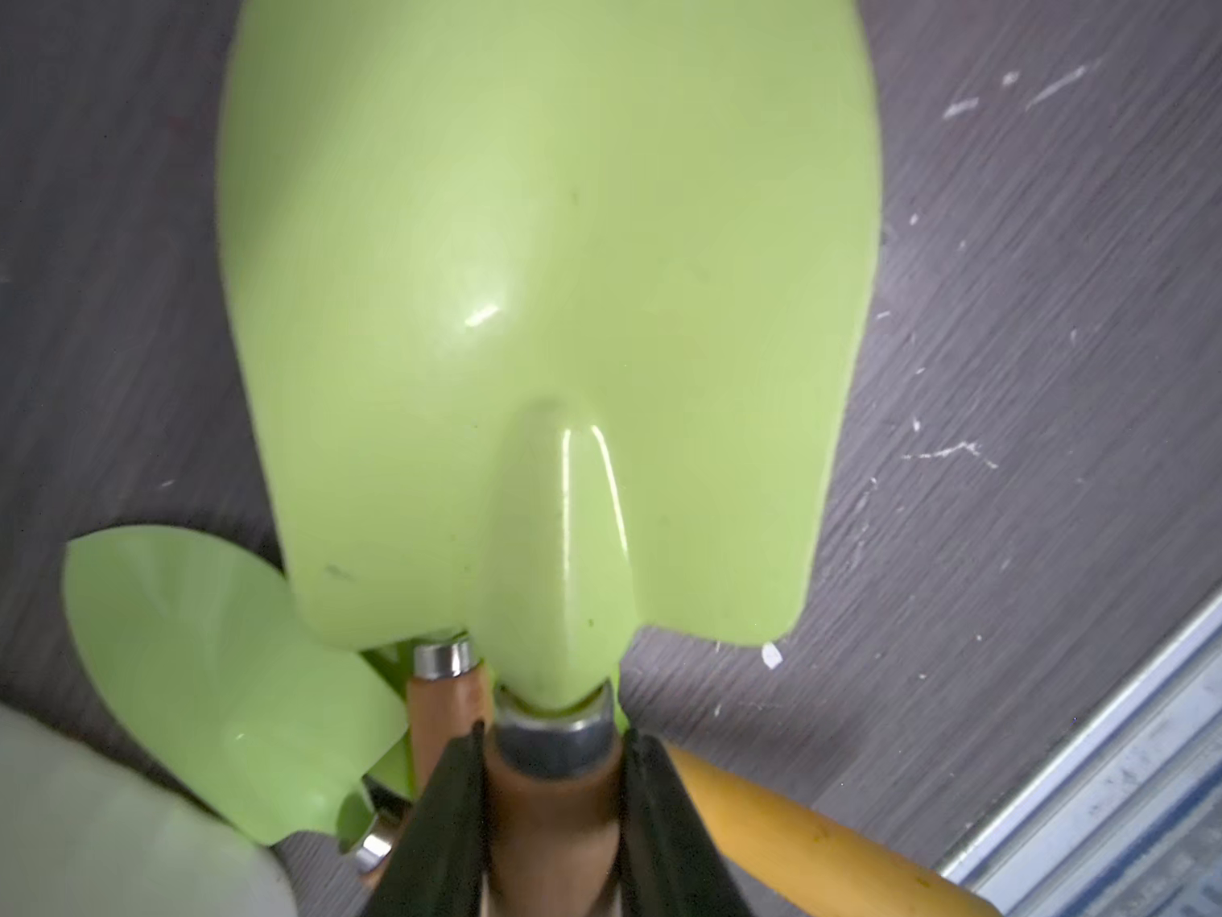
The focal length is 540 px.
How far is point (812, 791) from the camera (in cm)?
18.8
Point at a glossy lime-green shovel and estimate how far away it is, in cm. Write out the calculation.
Location: (268, 716)
Opposite edges: (90, 535), (367, 820)
Size in pixels = √((367 − 90)² + (820 − 535)²) = 397 px
Actual size ≈ 10.4 cm
Depth = focal length × actual size ÷ size in pixels = 540 × 10.4 ÷ 397 = 14.1 cm
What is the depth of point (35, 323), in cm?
12.7
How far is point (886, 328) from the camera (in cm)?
14.7
